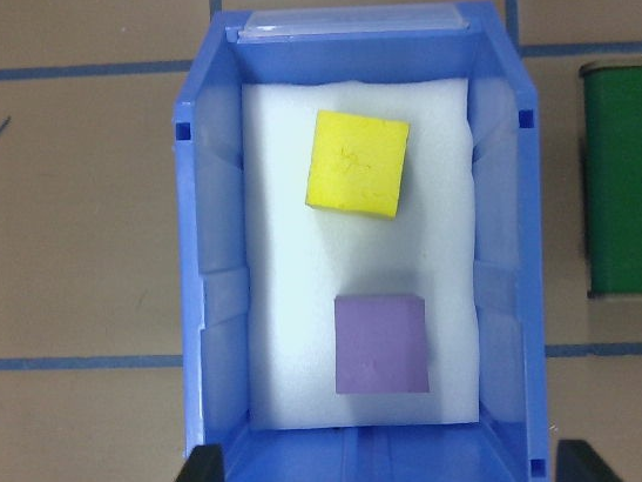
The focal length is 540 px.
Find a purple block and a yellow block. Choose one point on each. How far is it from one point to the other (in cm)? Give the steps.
Purple block: at (380, 332), depth ≈ 34.4 cm
Yellow block: at (359, 152), depth ≈ 34.5 cm
Difference in the image plane ≈ 11.5 cm
Depth difference = 34.5 - 34.4 = 0.1 cm
Total distance = sqrt(difference in the image plane^2 + depth difference^2) = sqrt(11.5^2 + 0.1^2) = 11.5 cm
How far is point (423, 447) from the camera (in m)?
0.374
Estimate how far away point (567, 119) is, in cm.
42.7
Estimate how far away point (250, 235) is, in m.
0.404
